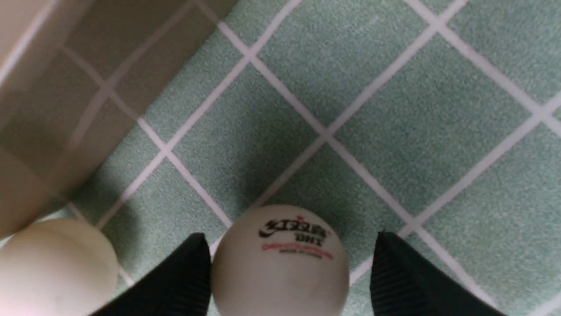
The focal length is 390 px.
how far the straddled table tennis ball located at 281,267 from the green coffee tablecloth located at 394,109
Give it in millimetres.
The real-world distance between the straddled table tennis ball located at 281,267 and the green coffee tablecloth located at 394,109 is approximately 62 mm.
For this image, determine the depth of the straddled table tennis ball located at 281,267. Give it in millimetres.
The camera sees the straddled table tennis ball located at 281,267 at a depth of 99 mm.
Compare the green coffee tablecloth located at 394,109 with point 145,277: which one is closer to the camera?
Comparing the green coffee tablecloth located at 394,109 and point 145,277, the smaller distance from the camera belongs to point 145,277.
